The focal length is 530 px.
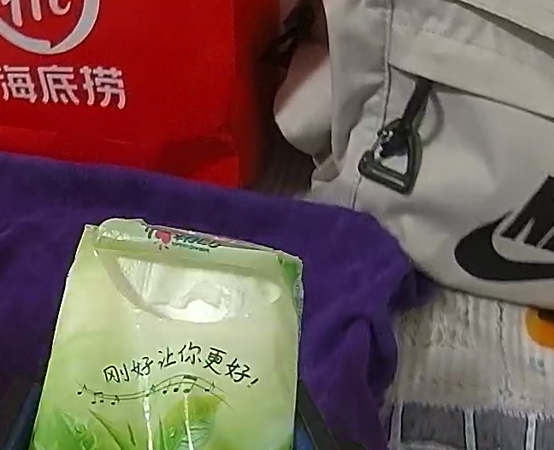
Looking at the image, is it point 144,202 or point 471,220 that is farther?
point 144,202

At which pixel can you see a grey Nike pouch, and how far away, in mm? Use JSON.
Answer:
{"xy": [542, 154], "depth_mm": 247}

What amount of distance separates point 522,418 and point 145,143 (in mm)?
271

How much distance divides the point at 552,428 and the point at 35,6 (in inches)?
14.61

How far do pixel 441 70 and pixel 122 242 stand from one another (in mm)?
199

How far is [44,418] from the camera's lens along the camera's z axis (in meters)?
0.090

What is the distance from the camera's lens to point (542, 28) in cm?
22.9

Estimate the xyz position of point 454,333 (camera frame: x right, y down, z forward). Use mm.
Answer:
(105, 60, 291)

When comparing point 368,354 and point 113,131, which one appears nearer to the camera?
point 368,354

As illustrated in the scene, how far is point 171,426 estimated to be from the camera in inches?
3.59

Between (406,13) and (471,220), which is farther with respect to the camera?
(471,220)

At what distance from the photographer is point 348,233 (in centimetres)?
28.8

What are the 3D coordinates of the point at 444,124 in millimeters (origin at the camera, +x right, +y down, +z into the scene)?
(89, -52, 263)

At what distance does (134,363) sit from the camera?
0.097 metres

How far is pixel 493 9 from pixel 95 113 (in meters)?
0.236

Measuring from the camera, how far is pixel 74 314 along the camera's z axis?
10.3 centimetres

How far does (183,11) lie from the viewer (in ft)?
0.832

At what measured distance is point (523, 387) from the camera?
10.50 inches
